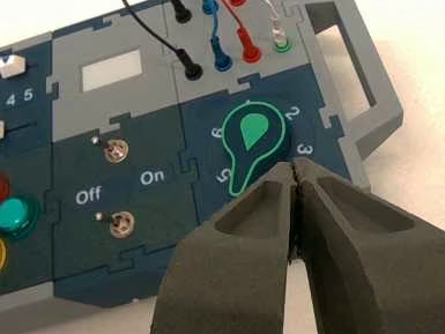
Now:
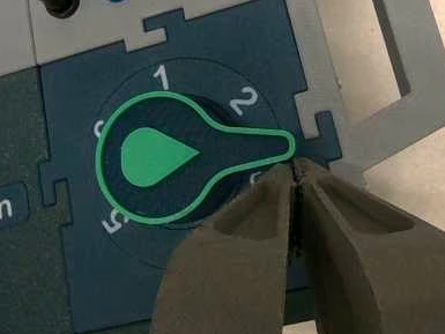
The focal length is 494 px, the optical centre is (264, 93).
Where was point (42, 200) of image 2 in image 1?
[181, 170]
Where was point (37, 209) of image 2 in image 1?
[178, 174]
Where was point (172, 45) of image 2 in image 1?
[253, 90]
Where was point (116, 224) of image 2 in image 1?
[224, 177]
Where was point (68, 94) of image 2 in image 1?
[196, 116]
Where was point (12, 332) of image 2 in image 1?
[162, 240]
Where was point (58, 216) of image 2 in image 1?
[191, 177]
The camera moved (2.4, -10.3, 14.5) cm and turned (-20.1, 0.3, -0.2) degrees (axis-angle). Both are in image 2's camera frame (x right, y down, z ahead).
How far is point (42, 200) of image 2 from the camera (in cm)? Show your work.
Same point in image 1: (181, 170)
Lens distortion: small
With the camera's turn undone = (181, 170) rotated by (20.1, -0.3, 0.2) degrees = (178, -5)
Shift in y = -5 − 200 = -205 px
Pixels from centre = -5 − 93 = -98 px
Depth = (focal length × move down − pixels from centre × move ahead) / shift = (494 × (-10.3) − (-98) × 14.5) / (-205) = (-5088.2 − (-1421)) / (-205) = -3667.2 / (-205) = 17.9 cm
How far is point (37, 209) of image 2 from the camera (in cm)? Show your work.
Same point in image 1: (178, 174)
Lens distortion: small
With the camera's turn undone = (178, 174) rotated by (20.1, -0.3, 0.2) degrees = (175, -1)
Shift in y = -1 − 209 = -210 px
Pixels from centre = -1 − 93 = -94 px
Depth = (focal length × move down − pixels from centre × move ahead) / shift = (494 × (-10.3) − (-94) × 14.5) / (-210) = (-5088.2 − (-1363)) / (-210) = -3725.2 / (-210) = 17.7 cm
